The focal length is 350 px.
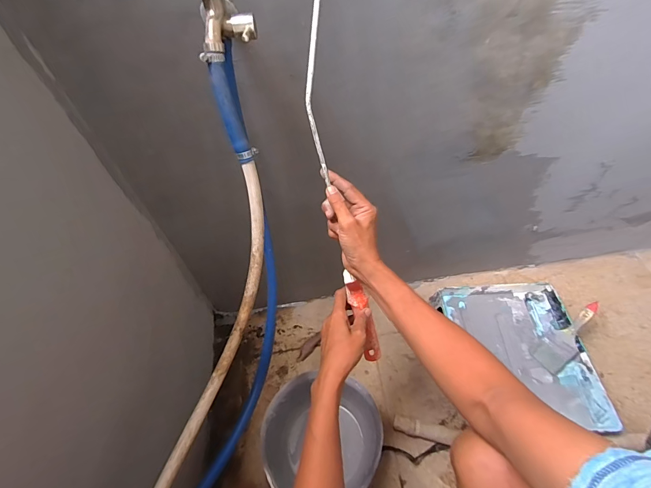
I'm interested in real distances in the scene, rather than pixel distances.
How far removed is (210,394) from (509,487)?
0.372m

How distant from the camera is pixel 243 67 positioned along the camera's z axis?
1.684ft

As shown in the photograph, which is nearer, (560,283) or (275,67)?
(275,67)

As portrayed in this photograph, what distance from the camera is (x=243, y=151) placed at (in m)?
0.441

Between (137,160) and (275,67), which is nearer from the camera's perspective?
(275,67)

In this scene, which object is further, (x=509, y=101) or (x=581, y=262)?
(x=581, y=262)

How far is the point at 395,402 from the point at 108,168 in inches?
29.32

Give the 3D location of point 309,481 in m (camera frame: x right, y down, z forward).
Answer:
(-0.016, 0.251, 0.375)

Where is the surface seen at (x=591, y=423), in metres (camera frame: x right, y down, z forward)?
(0.561, 0.377, 0.709)

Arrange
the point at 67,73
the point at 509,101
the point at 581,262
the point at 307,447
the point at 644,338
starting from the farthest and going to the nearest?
the point at 581,262 > the point at 644,338 > the point at 509,101 > the point at 67,73 > the point at 307,447

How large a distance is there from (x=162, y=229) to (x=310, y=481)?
54.3 cm

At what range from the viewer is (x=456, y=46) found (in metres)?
0.506

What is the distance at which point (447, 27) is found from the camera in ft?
1.597

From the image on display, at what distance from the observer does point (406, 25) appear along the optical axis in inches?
18.91

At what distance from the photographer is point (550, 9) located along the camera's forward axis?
477mm

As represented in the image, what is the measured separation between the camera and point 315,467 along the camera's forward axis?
0.382 metres

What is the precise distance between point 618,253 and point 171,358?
1247mm

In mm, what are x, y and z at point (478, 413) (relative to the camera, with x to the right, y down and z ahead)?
(174, 193, 389)

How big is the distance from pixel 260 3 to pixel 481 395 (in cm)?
55.8

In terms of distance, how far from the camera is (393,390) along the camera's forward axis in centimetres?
81.0

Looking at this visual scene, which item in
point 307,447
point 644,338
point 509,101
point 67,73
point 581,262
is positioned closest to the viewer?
point 307,447

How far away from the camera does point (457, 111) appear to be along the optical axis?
587 mm

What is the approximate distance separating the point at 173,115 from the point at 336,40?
0.269 metres
